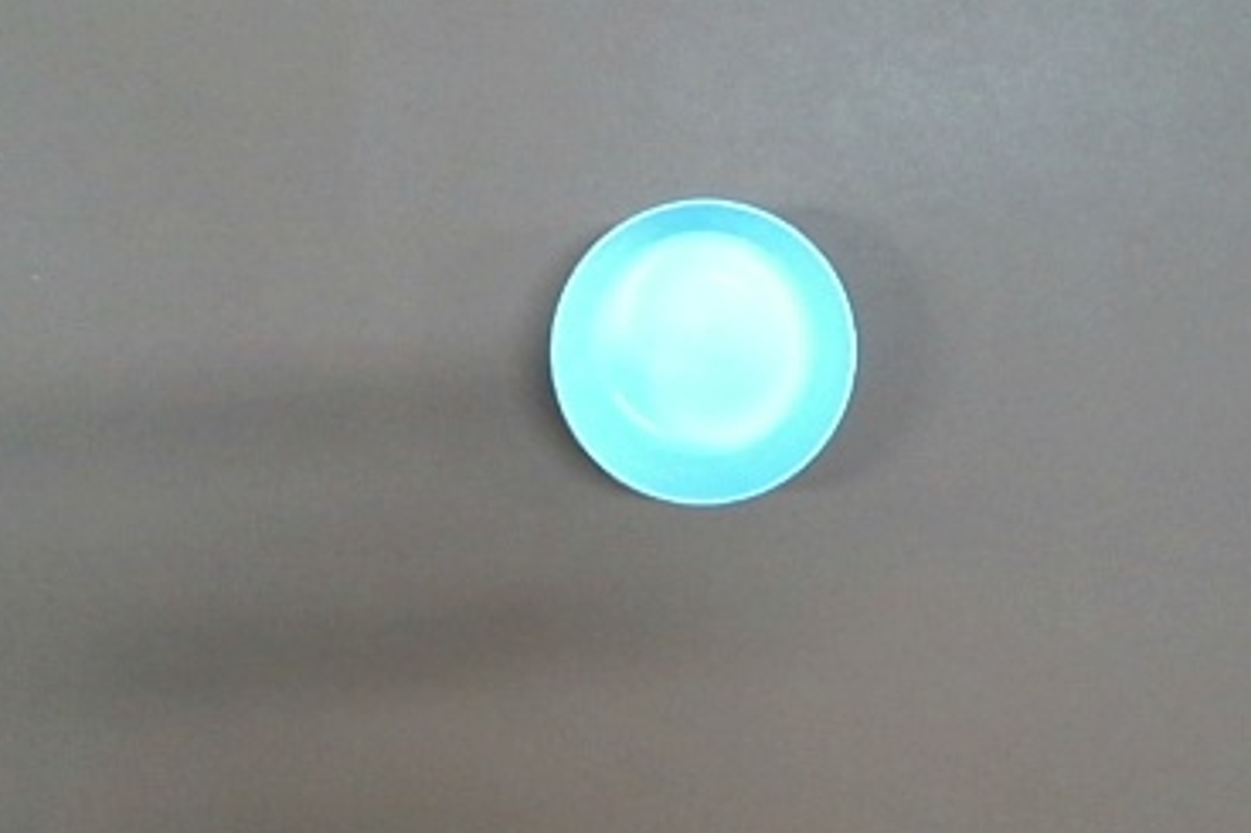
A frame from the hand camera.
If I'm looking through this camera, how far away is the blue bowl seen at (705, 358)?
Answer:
56.0 cm
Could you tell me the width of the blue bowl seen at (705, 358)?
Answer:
12.6 cm
